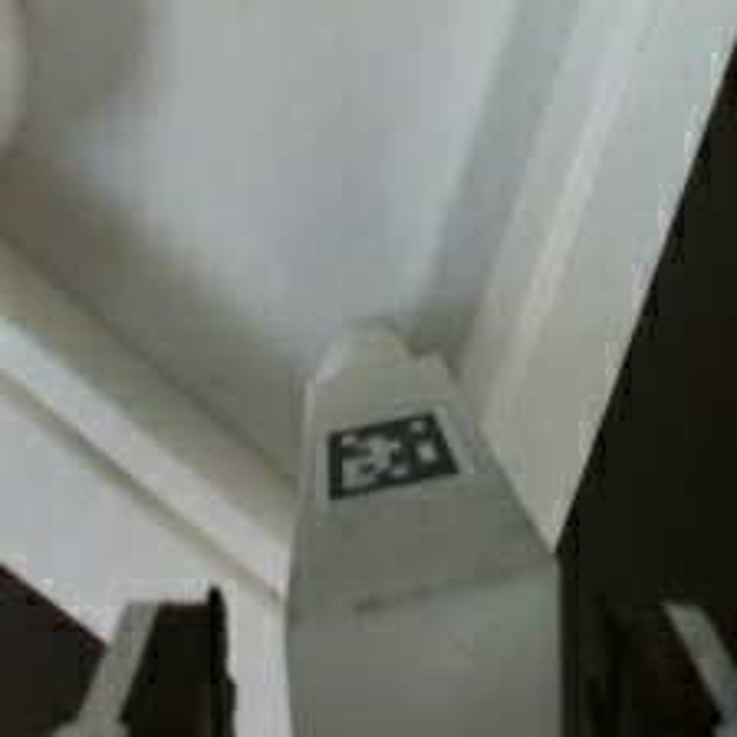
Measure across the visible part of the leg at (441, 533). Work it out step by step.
Physical span: about 3.3 cm
Opposite edges: (297, 533), (537, 533)
Span in pixels = 537 - 297 = 240 px
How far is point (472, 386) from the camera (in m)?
0.139
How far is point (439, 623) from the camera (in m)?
0.061
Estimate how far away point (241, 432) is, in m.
0.147
